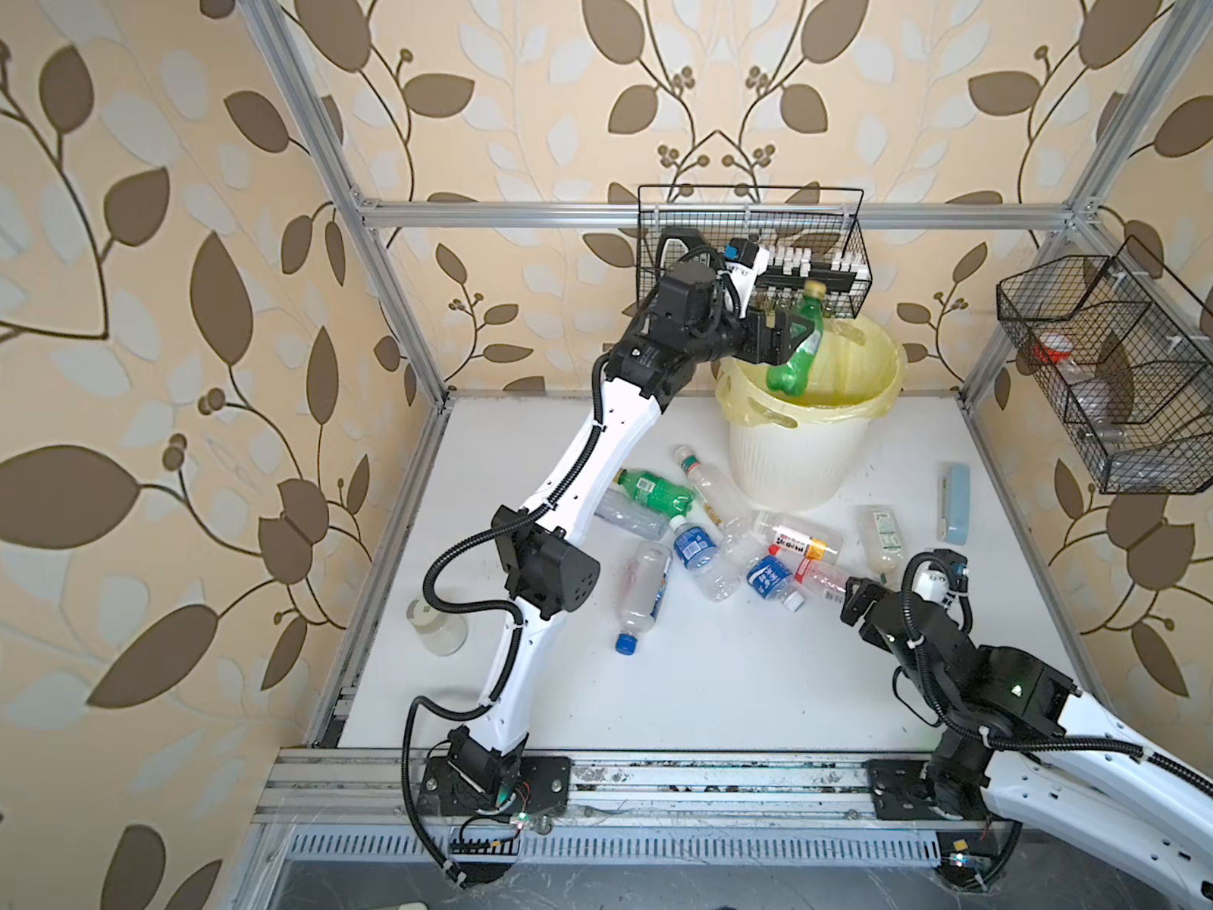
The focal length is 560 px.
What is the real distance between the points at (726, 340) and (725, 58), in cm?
41.7
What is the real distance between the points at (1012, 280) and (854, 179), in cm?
29.0
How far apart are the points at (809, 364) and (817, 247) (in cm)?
27.5
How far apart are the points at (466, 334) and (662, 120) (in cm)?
56.8
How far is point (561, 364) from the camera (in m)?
1.201
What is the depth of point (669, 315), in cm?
62.5
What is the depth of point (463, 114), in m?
0.833
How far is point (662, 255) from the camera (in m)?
0.833
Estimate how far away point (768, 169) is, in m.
0.883
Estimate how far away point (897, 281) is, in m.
1.043
